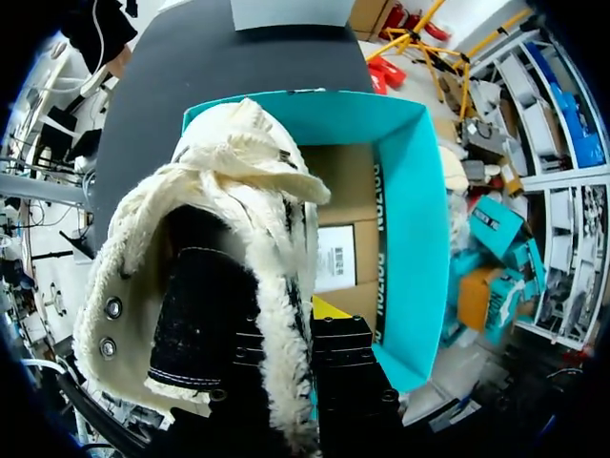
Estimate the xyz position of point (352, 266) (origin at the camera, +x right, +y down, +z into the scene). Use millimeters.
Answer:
(79, 69, 339)

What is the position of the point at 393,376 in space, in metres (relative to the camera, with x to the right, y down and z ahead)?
(0.139, 0.240, 0.235)

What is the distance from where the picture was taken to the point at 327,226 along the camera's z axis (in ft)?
1.095

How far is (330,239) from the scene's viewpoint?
335mm

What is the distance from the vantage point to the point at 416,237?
24.8cm

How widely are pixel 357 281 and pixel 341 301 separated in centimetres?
4.7

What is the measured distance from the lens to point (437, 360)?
110.9 cm

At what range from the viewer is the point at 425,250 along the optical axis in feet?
0.759

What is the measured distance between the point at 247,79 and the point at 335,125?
9.07 inches

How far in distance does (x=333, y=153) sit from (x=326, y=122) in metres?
0.087

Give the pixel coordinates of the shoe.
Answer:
[237, 219]

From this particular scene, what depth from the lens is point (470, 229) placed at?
99.5 centimetres

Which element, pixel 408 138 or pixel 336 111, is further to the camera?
pixel 408 138

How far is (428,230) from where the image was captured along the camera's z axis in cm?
22.4

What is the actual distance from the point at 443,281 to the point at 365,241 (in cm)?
16.1

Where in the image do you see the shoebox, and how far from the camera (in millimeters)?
[405,239], 271 millimeters

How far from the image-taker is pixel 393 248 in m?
0.298

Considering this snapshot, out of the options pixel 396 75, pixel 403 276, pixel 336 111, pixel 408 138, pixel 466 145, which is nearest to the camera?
pixel 336 111

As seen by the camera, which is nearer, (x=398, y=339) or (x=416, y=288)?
(x=416, y=288)
